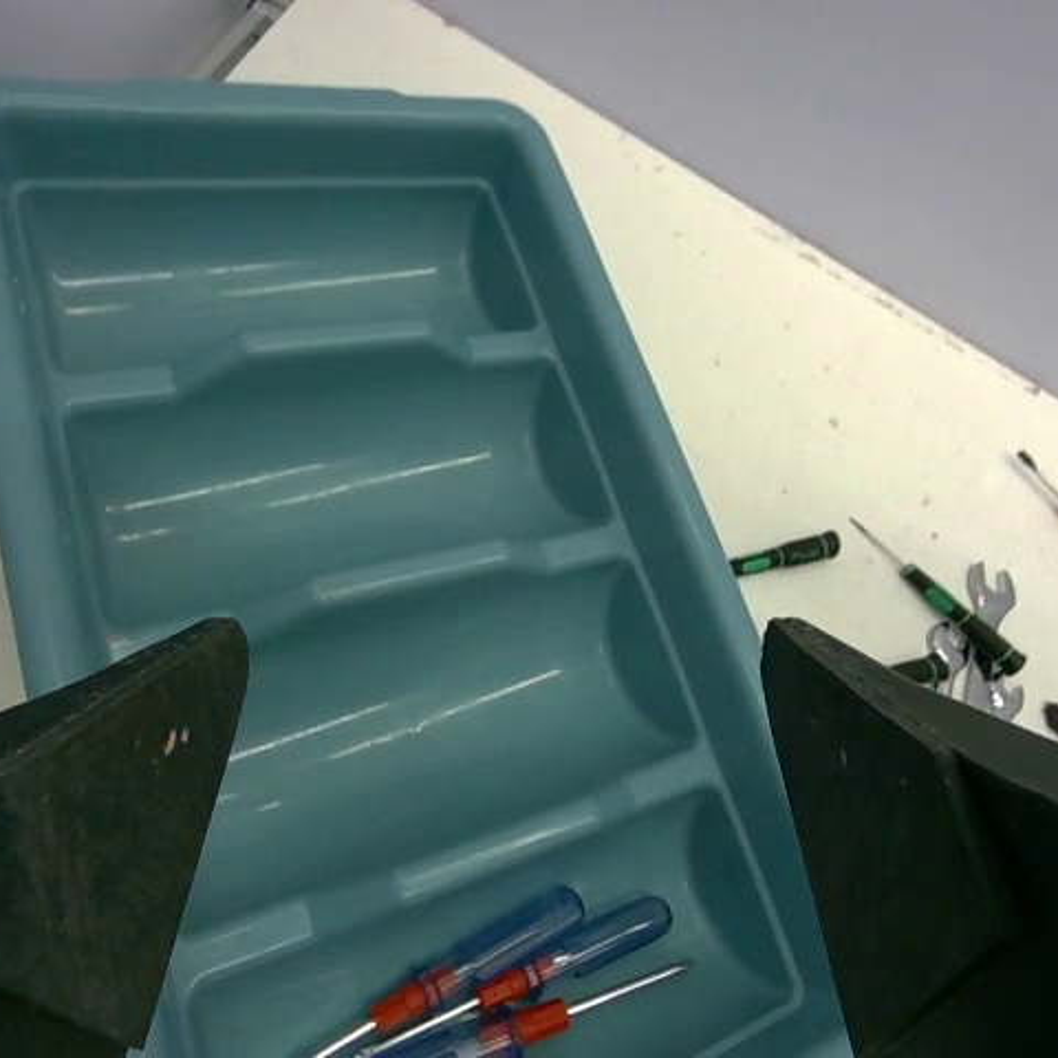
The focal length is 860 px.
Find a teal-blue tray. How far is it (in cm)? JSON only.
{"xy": [311, 380], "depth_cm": 40.9}
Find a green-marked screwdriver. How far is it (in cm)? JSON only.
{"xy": [986, 640], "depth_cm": 56.6}
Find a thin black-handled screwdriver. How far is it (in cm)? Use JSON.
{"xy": [816, 549], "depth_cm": 54.4}
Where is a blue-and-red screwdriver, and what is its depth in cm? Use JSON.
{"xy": [532, 926], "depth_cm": 38.1}
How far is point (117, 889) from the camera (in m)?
0.10
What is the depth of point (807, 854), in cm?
12.7
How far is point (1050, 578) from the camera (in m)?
0.64
